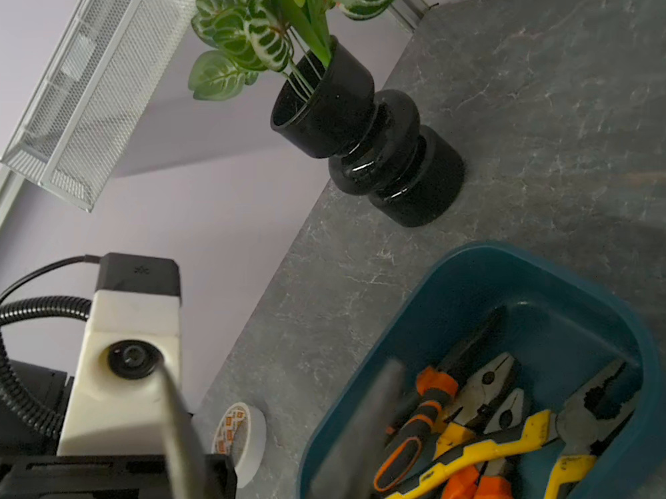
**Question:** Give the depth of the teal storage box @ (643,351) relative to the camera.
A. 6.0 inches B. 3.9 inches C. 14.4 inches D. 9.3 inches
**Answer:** D

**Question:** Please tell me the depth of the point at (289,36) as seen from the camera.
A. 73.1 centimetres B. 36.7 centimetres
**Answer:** B

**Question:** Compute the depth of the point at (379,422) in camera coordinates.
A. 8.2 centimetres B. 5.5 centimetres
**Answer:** A

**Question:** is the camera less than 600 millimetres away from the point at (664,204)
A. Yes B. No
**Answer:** A

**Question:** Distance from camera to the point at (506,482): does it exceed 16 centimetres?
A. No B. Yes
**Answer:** B

